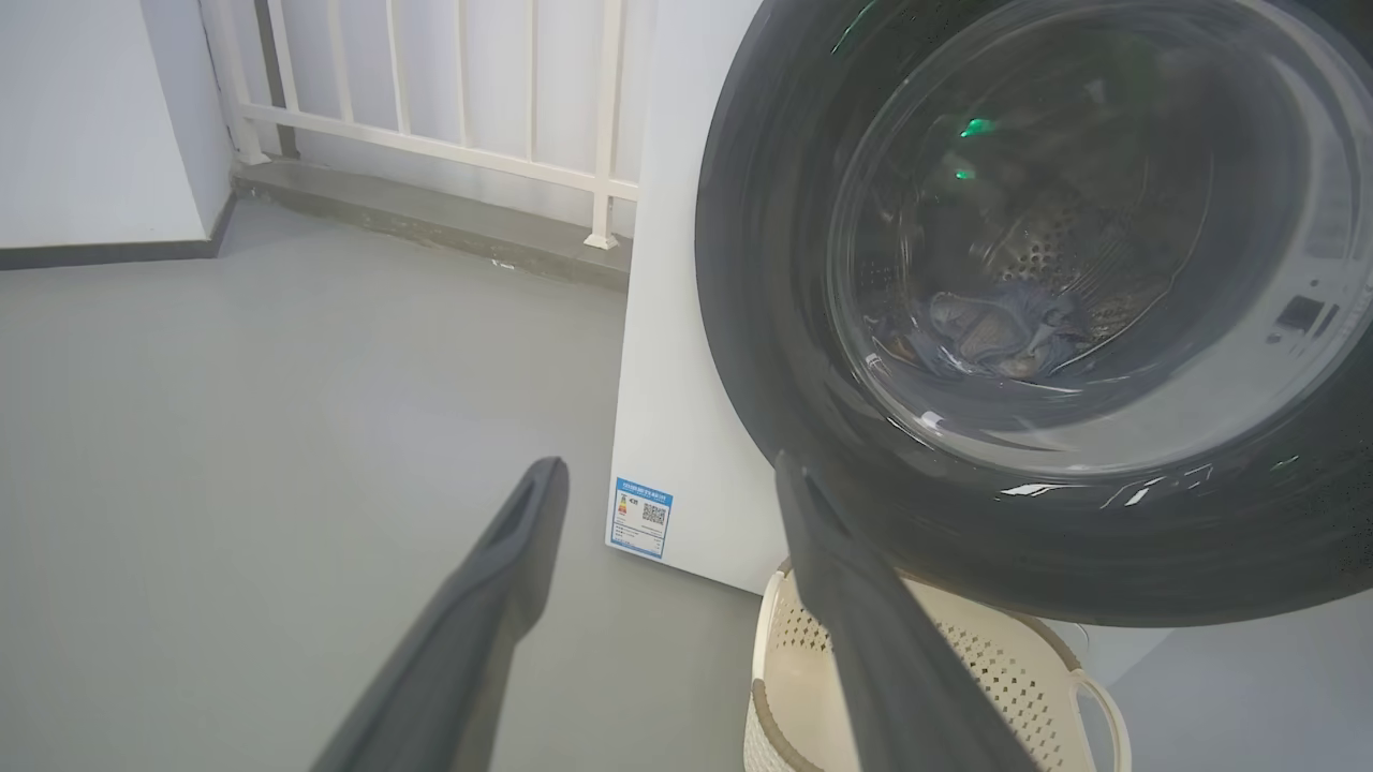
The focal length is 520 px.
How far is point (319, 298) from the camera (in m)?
1.082
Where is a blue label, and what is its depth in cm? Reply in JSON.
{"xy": [641, 518], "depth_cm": 60.7}
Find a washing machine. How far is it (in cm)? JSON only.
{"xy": [687, 353], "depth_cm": 47.8}
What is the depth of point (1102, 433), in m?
0.431
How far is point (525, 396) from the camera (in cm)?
91.1
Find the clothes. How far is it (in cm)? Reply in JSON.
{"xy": [993, 331], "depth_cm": 50.5}
